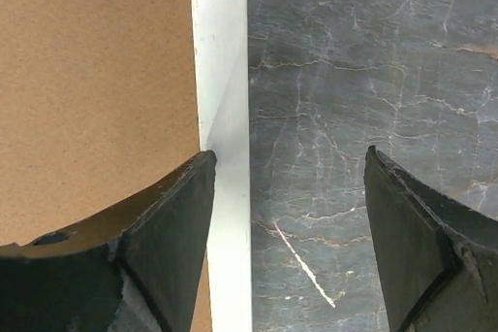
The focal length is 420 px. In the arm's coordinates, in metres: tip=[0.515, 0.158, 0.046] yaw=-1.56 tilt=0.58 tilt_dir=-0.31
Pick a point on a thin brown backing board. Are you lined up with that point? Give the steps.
Thin brown backing board: at (42, 95)
Where the gripper would land: (272, 125)
Offset right in the picture ≈ -0.081 m
Offset up in the picture ≈ 0.026 m
Picture right, in the arm's axes = (cos(yaw), sin(yaw)) = (cos(-1.56), sin(-1.56)) = (0.011, -1.000)
Picture up, in the arm's axes = (-sin(yaw), cos(yaw)) = (1.000, 0.011)
Move = offset right × picture right + offset up × picture up = -0.081 × (0.011, -1.000) + 0.026 × (1.000, 0.011) = (0.025, 0.081) m
New position = tip + move = (0.515, 0.158) + (0.025, 0.081) = (0.540, 0.239) m
Length of the move = √(0.025² + 0.081²) = 0.085 m
Lined up (within 0.02 m)? 0.085 ≥ 0.02, so no
